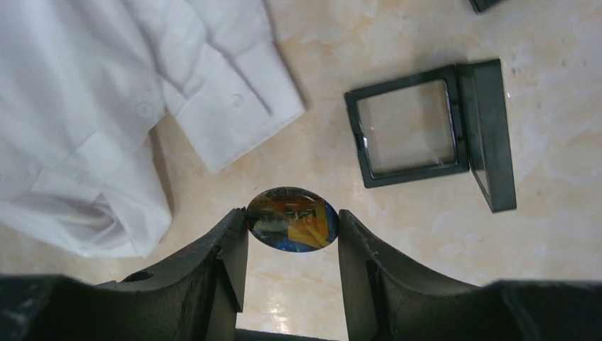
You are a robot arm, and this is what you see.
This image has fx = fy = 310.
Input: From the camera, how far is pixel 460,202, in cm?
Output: About 21.5 cm from the camera.
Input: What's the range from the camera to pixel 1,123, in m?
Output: Its depth is about 0.198 m.
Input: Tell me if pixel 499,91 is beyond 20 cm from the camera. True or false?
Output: False
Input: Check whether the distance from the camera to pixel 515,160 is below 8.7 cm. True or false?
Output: False
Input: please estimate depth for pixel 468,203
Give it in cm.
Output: Approximately 21.4 cm.
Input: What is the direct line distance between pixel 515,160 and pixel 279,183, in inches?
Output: Close to 6.6 in.
